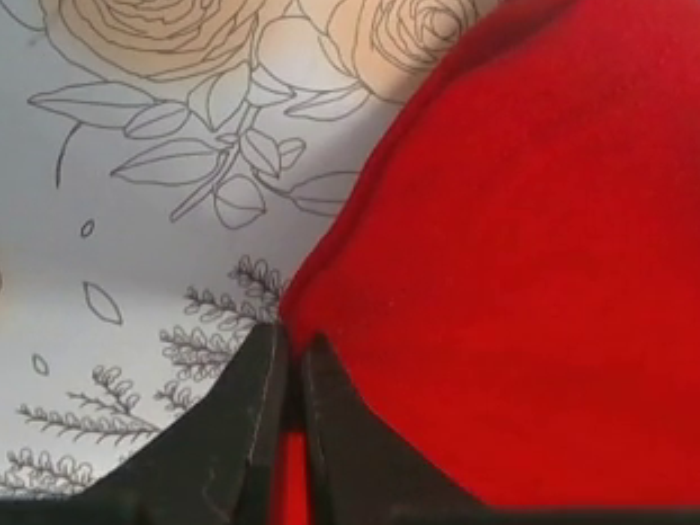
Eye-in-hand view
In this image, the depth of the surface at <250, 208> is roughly 15.0 cm.
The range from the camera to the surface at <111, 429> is 16.8 cm.
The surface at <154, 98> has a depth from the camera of 13.8 cm.
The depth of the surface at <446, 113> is 14.1 cm.
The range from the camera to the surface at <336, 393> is 11.1 cm.
